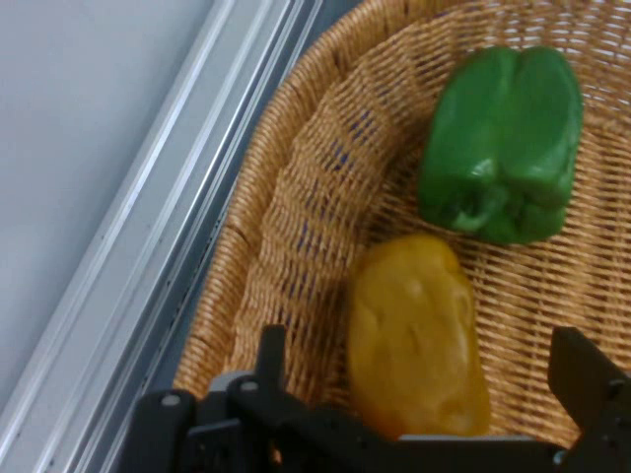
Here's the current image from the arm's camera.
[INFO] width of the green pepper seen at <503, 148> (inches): 2.3
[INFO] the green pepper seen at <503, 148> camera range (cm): 24.4
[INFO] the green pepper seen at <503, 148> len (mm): 87
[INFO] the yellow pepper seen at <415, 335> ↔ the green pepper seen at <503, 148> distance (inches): 3.3
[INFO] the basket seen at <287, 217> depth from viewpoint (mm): 282
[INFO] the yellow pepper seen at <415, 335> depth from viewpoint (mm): 236
